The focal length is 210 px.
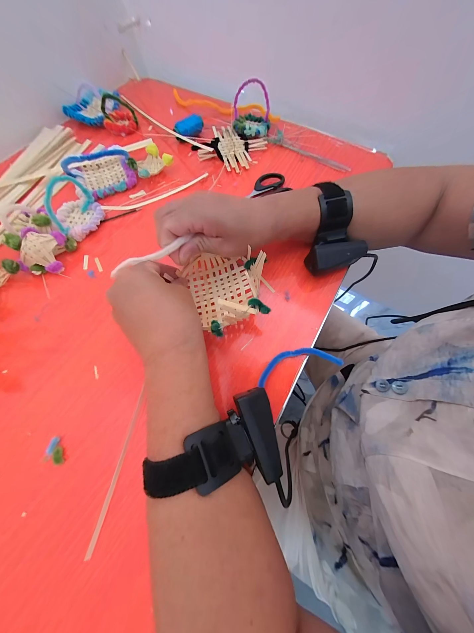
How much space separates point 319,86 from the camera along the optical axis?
341 millimetres

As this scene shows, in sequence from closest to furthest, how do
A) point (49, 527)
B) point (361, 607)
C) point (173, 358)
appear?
point (173, 358)
point (49, 527)
point (361, 607)

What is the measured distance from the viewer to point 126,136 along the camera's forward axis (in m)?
0.39

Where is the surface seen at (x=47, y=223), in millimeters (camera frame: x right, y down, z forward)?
(-254, -125, 282)

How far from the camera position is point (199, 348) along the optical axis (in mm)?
176

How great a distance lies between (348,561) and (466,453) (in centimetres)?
25.2

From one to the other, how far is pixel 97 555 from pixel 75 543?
22 millimetres

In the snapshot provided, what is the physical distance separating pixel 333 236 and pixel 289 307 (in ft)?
0.34

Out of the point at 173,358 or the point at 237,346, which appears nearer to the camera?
the point at 173,358

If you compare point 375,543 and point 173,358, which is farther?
point 375,543

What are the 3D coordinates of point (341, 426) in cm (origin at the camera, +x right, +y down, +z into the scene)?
(13.0, 13.6, 26.1)

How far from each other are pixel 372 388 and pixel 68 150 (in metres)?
0.58

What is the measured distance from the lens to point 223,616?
11.4cm

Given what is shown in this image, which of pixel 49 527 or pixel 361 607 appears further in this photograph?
pixel 361 607

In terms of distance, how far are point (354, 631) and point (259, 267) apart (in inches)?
17.77

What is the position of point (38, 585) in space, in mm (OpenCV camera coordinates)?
(-161, 216, 169)

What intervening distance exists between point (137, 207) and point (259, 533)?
39.7 centimetres

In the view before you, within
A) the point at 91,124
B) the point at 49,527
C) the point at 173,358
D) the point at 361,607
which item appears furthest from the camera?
the point at 91,124

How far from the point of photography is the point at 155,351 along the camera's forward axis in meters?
0.17

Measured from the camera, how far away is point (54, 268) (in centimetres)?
27.3

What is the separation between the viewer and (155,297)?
0.17 meters

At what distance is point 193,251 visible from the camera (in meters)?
0.22

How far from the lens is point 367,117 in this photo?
1.044 ft
